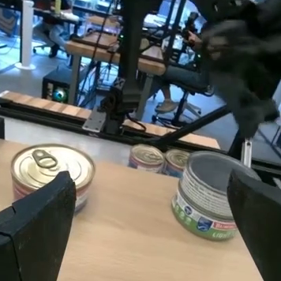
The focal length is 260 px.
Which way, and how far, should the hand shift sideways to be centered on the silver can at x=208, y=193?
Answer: 7.1 cm right
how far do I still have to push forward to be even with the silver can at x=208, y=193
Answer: 12.8 cm
